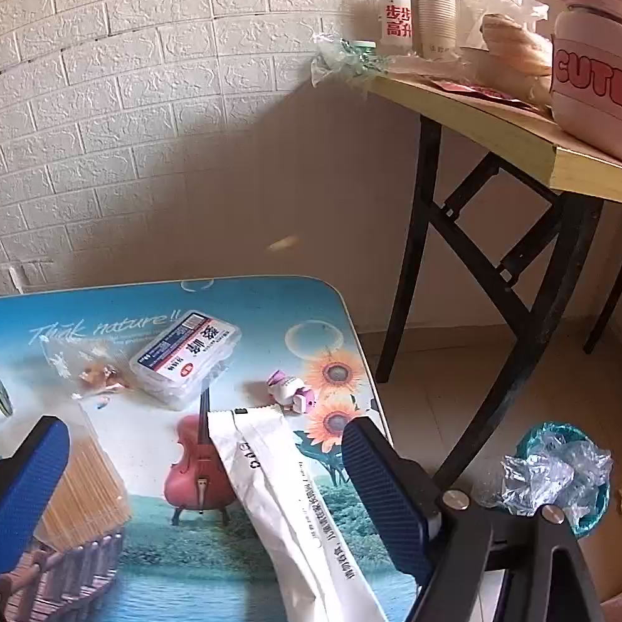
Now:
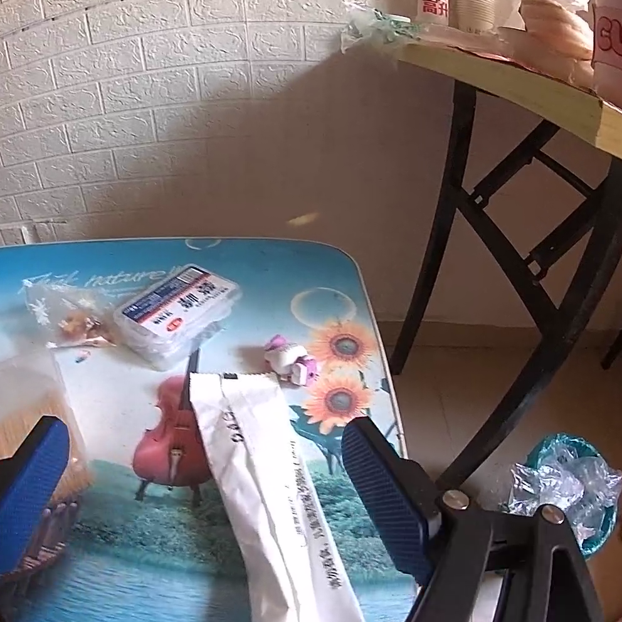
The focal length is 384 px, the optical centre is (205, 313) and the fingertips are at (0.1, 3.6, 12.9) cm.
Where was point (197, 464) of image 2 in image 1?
[222, 489]
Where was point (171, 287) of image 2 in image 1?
[178, 334]
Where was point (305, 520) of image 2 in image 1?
[319, 525]
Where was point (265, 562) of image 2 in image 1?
[291, 562]
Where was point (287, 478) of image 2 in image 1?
[299, 493]
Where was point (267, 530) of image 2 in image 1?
[289, 537]
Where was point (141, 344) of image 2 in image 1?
[157, 388]
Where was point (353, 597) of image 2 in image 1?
[366, 584]
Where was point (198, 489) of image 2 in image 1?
[225, 510]
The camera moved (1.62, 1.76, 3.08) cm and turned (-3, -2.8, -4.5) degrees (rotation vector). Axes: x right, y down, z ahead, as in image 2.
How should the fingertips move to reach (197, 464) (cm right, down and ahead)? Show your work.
In image 1: (222, 489)
Lens distortion: large, but it has little effect on this depth
Corrected for the turn = (222, 489) rotated by (3, 2.8, 4.5) degrees = (227, 467)
Disparity in x = 227 - 197 = 30 px
Pixels from centre = 227 - 205 = 22 px
Depth = (focal length * move right - pixels from centre * move ahead) / disparity = (384 * 1.62 - 22 * 3.08) / 30 = (622.08 - 67.76) / 30 = 554.32 / 30 = 18.5 cm
Right of the camera: about -0.4 cm
Down from the camera: about 7.7 cm
From the fingertips = (right, down, depth) - fingertips = (-0.4, 7.7, 18.5) - (0.1, 3.6, 12.9) = (-0.5, 4.1, 5.6) cm
Between the fingers? no
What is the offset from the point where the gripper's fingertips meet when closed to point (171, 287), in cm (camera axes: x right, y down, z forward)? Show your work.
In image 1: (178, 334)
Lens distortion: small
Corrected for the turn = (178, 334) rotated by (3, 2.8, 4.5) degrees = (196, 312)
Disparity in x = 196 - 171 = 25 px
Pixels from centre = 196 - 205 = -9 px
Depth = (focal length * move right - pixels from centre * move ahead) / disparity = (384 * 1.62 - (-9) * 3.08) / 25 = (622.08 - (-27.72)) / 25 = 649.8 / 25 = 26.0 cm
Right of the camera = (x - centre x) * depth / focal length = (171 - 205) * 26.0 / 384 = -2.3 cm
Down from the camera = (y - centre y) * depth / focal length = (287 - 313) * 26.0 / 384 = -1.8 cm
From the fingertips = (right, down, depth) - fingertips = (-2.3, -1.8, 26.0) - (0.1, 3.6, 12.9) = (-2.4, -5.4, 13.1) cm
Between the fingers? no
